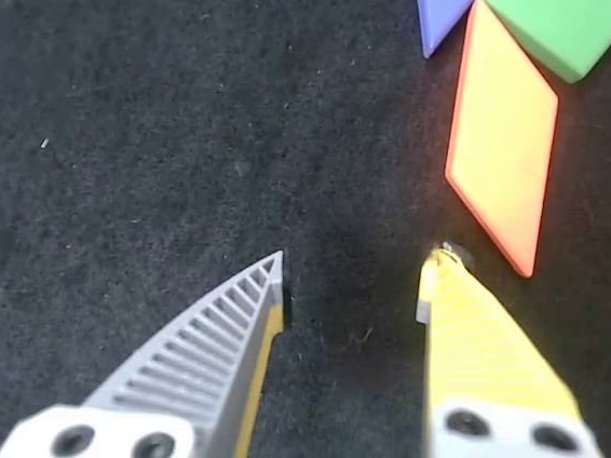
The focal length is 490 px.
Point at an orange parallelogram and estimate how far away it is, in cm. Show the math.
Position in the image: (505, 107)
Opposite edges: (451, 130), (550, 145)
Span in pixels = sqrt((550 - 451)**2 + (145 - 130)**2) = 100 px
Actual span ~ 2.6 cm
Depth = focal length * actual span / span in pixels = 490 * 2.6 / 100 = 12.7 cm
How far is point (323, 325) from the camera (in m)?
0.138
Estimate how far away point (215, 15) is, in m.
0.140
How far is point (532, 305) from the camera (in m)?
0.134
